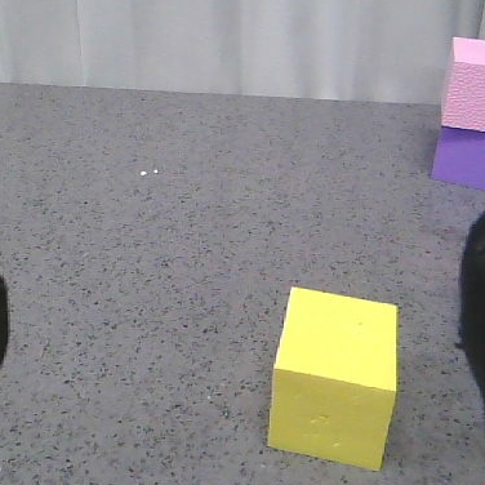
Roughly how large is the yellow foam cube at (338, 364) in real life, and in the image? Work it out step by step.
Physical size ≈ 8.4 cm
Edge pixels: (319, 457), (352, 298)
Size in pixels = sqrt((352 - 319)^2 + (457 - 298)^2) = 162 px
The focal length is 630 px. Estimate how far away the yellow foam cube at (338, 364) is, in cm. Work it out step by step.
Depth = focal length * physical size / size in pixels = 630 * 8.4 / 162 = 32.7 cm
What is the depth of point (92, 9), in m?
0.699
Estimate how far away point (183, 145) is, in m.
0.628
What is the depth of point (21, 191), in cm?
55.0
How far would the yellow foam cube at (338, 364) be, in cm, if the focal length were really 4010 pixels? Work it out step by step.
Depth = focal length * physical size / size in pixels = 4010 * 8.4 / 162 = 207.9 cm
